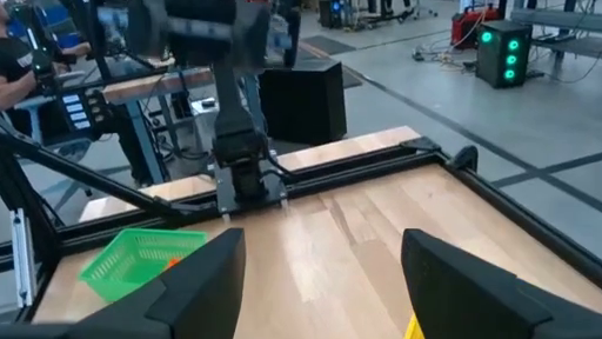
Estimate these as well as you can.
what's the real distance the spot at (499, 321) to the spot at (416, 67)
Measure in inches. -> approximately 172.3 in
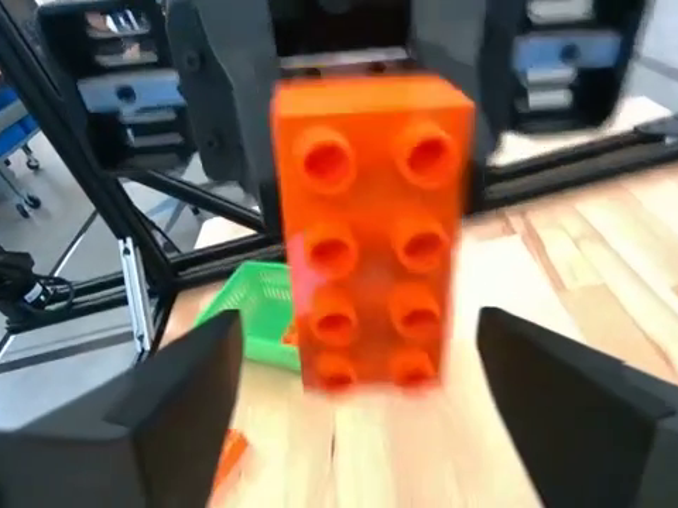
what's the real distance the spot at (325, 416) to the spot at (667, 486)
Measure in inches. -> approximately 15.4 in
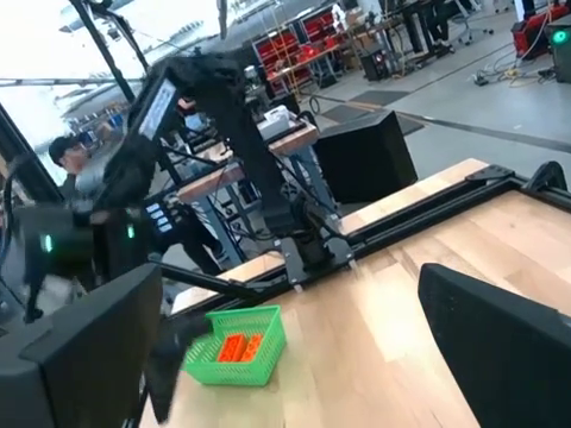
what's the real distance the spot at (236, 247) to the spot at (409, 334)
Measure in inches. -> approximately 61.8 in
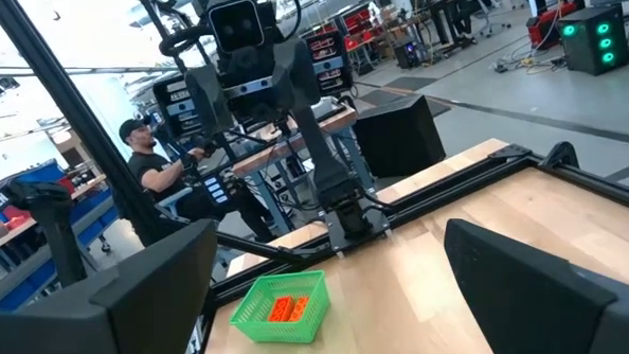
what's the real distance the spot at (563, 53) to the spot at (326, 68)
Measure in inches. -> approximately 151.1 in
